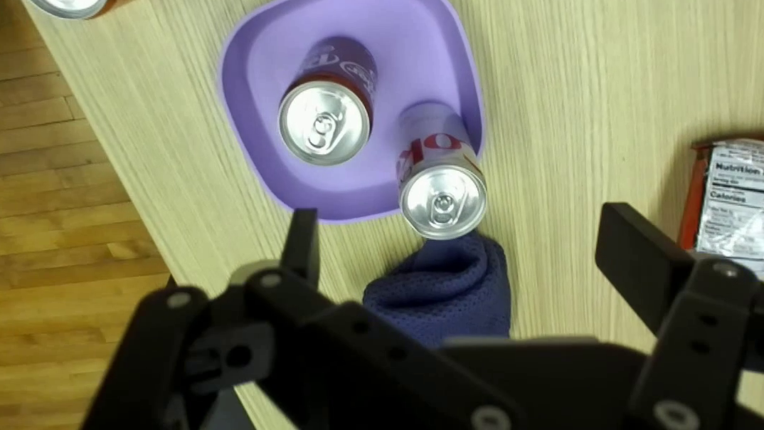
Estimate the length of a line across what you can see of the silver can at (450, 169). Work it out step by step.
True size ≈ 5.1 cm
Edges: (398, 173), (479, 168)
Size in pixels = √((479 − 398)² + (173 − 168)²) = 81 px
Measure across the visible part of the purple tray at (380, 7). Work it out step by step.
True size ≈ 18.5 cm
Edges: (239, 140), (472, 55)
Size in pixels = √((472 − 239)² + (140 − 55)²) = 248 px
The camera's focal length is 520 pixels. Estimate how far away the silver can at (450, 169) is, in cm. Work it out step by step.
Distance = focal length × true size / size in pixels = 520 × 5.1 / 81 = 32.7 cm
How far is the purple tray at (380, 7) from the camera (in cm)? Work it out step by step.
Distance = focal length × true size / size in pixels = 520 × 18.5 / 248 = 38.8 cm
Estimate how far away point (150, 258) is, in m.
1.433
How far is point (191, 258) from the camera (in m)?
0.491
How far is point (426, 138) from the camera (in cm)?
34.2
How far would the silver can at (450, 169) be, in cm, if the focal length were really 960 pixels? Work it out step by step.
Distance = focal length × true size / size in pixels = 960 × 5.1 / 81 = 60.4 cm
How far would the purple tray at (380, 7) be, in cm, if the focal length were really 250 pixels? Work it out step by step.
Distance = focal length × true size / size in pixels = 250 × 18.5 / 248 = 18.6 cm
